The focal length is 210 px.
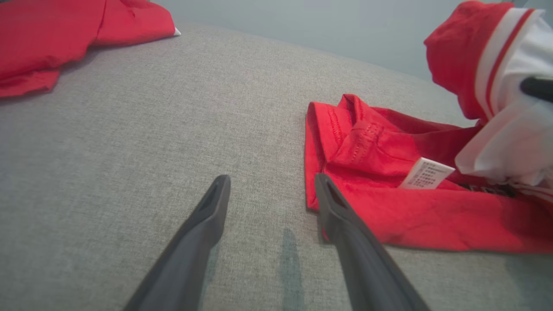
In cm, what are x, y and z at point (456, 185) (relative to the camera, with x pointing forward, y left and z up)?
(17.2, -15.1, -1.6)

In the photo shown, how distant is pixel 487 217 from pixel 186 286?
0.666ft

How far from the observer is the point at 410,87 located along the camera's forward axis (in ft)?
1.06

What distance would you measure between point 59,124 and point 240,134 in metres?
0.13

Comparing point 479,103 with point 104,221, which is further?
point 479,103

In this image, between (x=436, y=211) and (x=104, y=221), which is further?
(x=436, y=211)

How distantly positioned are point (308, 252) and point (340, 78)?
23.7cm

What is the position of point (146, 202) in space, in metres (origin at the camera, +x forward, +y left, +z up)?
(0.127, 0.079, -0.022)

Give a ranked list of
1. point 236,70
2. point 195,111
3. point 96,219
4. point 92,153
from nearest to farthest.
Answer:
point 96,219, point 92,153, point 195,111, point 236,70

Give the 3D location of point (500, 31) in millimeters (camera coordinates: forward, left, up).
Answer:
(119, -138, 83)

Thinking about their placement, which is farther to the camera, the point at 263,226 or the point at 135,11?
the point at 135,11

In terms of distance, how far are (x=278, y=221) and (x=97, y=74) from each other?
0.702 feet

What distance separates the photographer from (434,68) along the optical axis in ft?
0.55

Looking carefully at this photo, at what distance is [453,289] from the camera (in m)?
0.14

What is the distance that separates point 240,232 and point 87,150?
11.9cm

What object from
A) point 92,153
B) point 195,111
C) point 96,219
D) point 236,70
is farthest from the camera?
point 236,70

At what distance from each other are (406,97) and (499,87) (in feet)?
0.56

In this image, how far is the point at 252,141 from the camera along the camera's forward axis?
0.17 m

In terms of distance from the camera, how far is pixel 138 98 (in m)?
0.18

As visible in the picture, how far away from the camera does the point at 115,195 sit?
0.414 feet

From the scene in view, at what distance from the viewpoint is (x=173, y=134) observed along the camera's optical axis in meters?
0.16

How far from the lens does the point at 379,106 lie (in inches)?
9.82

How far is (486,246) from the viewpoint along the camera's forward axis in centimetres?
14.8
